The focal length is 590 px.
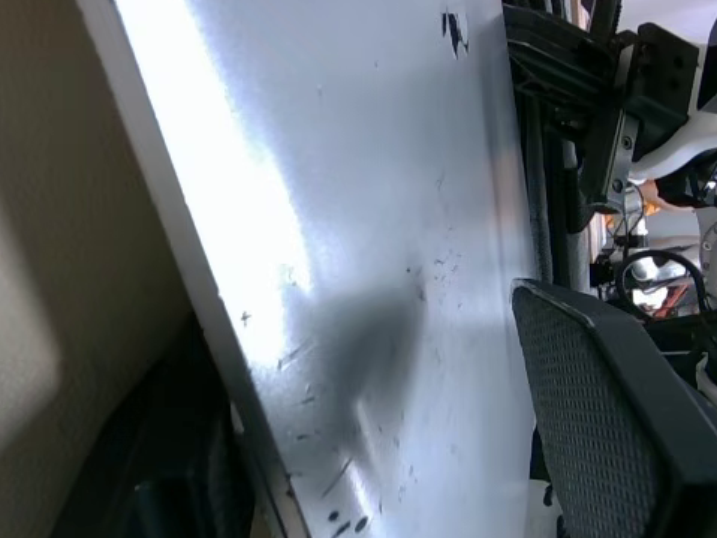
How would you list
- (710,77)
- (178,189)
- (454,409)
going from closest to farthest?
1. (178,189)
2. (454,409)
3. (710,77)

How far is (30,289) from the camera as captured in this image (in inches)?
2.54

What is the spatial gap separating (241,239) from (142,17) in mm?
24

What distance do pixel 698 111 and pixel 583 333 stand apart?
0.698 ft

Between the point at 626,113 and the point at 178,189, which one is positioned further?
the point at 626,113

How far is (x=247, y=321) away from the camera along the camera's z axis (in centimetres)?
6.4

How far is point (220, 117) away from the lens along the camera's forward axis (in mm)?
59

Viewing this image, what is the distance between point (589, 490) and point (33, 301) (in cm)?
7.0

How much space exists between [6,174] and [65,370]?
0.076 ft

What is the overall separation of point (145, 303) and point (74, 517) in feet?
0.080

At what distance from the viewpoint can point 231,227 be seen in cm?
6.2

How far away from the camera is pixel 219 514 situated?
0.211ft

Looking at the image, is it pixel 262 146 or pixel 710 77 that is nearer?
pixel 262 146

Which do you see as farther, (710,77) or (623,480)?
(710,77)

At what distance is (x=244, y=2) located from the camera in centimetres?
6.1

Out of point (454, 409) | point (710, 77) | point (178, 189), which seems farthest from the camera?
point (710, 77)

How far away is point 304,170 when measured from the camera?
0.235 feet

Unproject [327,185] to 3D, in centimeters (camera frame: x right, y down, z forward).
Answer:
(-0.4, -1.1, 7.7)

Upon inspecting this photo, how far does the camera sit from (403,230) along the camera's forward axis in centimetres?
10.1

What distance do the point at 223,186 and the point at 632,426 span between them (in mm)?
50

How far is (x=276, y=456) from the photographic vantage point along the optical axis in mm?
67

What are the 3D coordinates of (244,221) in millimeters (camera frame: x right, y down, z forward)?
(-12, -5, 63)

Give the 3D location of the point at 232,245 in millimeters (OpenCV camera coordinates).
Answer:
(-13, -3, 62)
